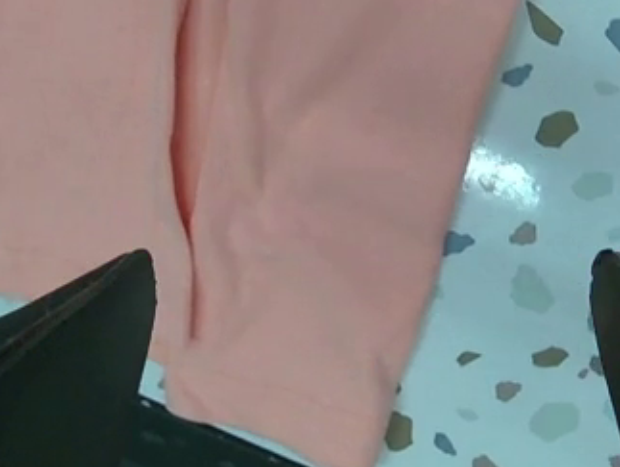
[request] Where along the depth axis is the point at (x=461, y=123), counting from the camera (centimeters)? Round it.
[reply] 28 centimeters.
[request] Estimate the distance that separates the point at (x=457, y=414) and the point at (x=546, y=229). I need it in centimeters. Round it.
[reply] 9 centimeters.
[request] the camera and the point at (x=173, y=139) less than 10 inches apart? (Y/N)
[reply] N.
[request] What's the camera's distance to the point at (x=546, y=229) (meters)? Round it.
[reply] 0.28 meters.
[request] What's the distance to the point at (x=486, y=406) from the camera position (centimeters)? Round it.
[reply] 31 centimeters.
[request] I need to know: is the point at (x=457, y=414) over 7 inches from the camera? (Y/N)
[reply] Y.
